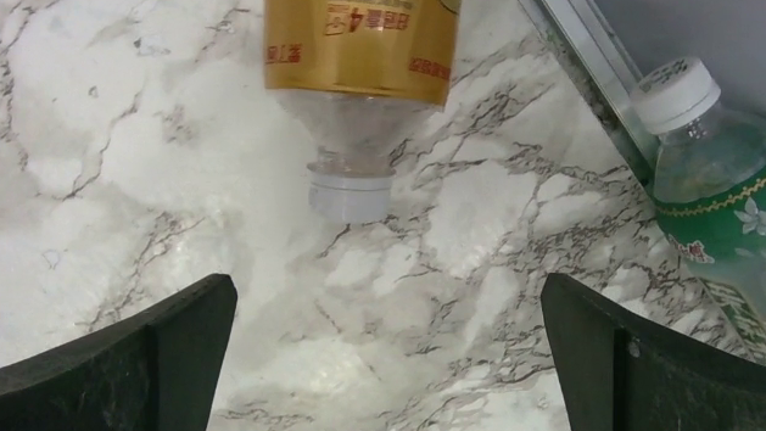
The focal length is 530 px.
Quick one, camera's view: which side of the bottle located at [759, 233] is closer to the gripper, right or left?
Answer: Left
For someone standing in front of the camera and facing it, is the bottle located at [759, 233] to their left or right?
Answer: Left
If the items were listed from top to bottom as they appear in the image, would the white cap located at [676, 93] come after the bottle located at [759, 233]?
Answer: No
